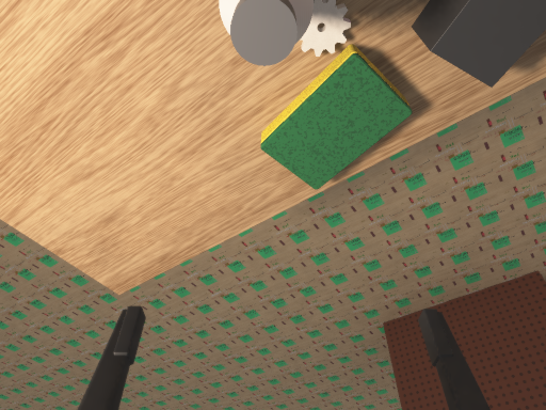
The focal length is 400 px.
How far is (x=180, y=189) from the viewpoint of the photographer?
41.3 cm

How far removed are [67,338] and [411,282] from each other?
6.378 ft

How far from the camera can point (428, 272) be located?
1.860 metres

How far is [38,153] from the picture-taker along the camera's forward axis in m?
0.385

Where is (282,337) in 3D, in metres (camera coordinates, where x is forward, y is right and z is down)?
(2.257, 0.052, 0.758)

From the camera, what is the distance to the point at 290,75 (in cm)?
33.0

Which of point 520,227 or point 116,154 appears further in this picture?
point 520,227

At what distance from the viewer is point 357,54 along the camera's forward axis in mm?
294

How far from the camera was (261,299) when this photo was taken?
6.621 ft

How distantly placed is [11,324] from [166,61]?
2.455m

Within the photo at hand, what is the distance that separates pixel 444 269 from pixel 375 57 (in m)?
1.735

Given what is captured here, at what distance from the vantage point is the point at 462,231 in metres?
1.678

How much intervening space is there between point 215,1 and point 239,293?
179.7 cm

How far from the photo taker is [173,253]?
478mm

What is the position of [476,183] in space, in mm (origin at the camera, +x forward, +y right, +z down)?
(1509, 776, -83)

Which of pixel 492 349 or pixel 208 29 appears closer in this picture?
pixel 208 29

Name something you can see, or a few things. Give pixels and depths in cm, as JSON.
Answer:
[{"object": "gear", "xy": [330, 29], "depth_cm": 29.7}, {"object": "sponge", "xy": [335, 119], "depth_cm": 32.7}]
